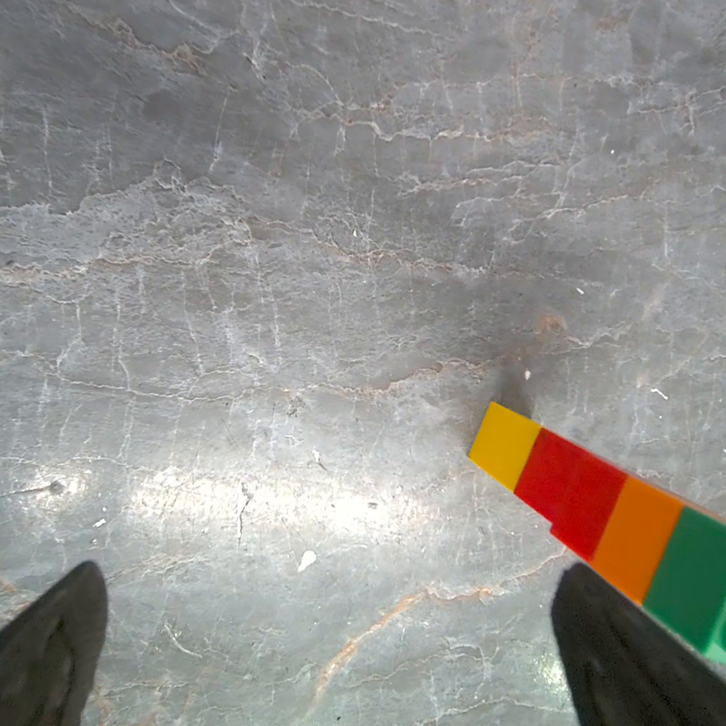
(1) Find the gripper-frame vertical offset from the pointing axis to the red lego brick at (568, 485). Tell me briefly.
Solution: You'd move 4.9 cm down.
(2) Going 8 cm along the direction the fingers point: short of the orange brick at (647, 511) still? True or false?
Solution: false
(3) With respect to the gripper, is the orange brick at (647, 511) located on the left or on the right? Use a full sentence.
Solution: In the photo, the orange brick at (647, 511) is found to the right of the gripper.
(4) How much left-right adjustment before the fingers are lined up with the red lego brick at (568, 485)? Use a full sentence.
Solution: I need to move sideways to line up with the red lego brick at (568, 485), and the move is 9.1 cm to the right.
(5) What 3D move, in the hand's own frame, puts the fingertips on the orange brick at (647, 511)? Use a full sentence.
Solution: Move 9.9 cm to the right, 3.0 cm down and 4.3 cm forward.
